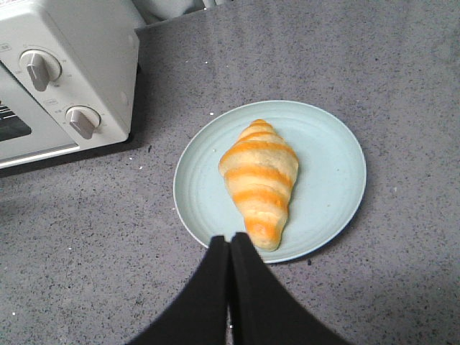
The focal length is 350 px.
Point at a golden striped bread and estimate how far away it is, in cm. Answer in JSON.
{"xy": [259, 167], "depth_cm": 34.7}
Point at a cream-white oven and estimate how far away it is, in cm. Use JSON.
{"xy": [69, 50], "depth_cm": 34.7}
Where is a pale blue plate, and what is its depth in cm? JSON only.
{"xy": [328, 193], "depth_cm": 36.2}
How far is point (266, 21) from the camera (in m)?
0.568
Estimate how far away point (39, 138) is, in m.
0.429
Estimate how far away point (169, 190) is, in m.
0.414
